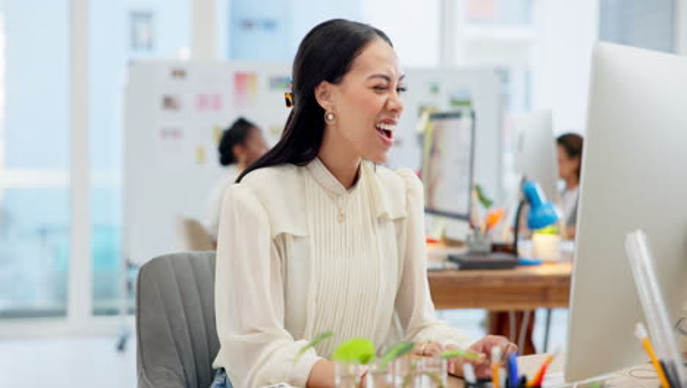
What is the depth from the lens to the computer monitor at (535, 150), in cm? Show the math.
Edge pixels: (542, 109), (551, 200)
Physical size across the view ≈ 39.2 cm
Apparent size = √((551 - 542)² + (200 - 109)²) = 91 px
Focal length ≈ 810 px
Distance = focal length · physical size / apparent size = 810 · 39.2 / 91 = 348.9 cm
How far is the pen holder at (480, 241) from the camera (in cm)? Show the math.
Edge pixels: (466, 242), (491, 242)
Physical size across the view ≈ 8.5 cm
Apparent size = 491 - 466 = 25 px
Distance = focal length · physical size / apparent size = 810 · 8.5 / 25 = 275.4 cm
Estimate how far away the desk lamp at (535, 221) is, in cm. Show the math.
Edge pixels: (522, 180), (519, 255)
Physical size across the view ≈ 26.5 cm
Apparent size = √((522 - 519)² + (255 - 180)²) = 75 px
Distance = focal length · physical size / apparent size = 810 · 26.5 / 75 = 286.2 cm
